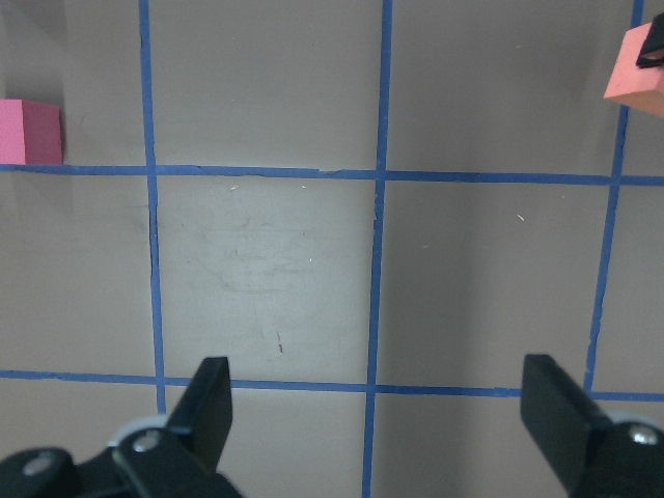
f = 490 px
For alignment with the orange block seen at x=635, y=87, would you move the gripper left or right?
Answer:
right
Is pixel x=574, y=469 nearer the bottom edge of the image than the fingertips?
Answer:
yes
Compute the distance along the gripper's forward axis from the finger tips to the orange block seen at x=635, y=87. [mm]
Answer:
197 mm
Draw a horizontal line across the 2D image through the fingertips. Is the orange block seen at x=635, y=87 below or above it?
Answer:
above
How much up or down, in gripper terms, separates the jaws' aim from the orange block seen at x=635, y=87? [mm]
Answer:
109 mm up
